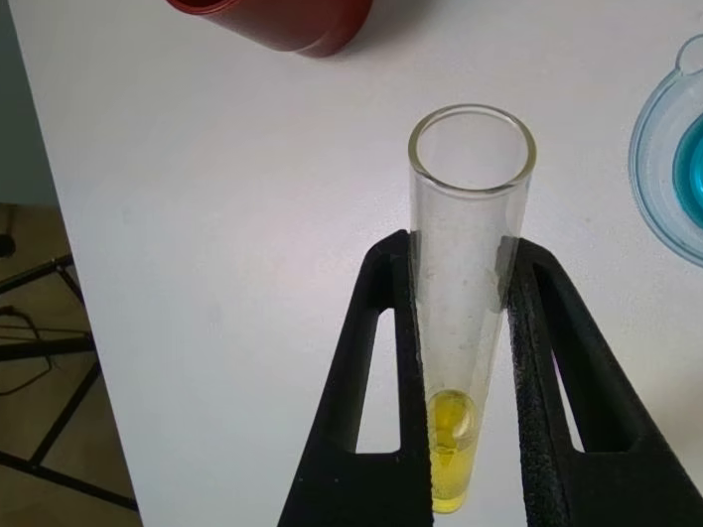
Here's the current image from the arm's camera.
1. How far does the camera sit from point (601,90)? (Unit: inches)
Roughly 11.5 in
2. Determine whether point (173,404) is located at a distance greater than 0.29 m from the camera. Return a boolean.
True
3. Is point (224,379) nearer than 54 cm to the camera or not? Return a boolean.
True
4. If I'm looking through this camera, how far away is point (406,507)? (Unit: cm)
Roughly 7.6 cm
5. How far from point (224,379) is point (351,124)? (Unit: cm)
Roughly 17.8 cm
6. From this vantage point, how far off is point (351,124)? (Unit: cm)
Roughly 36.6 cm
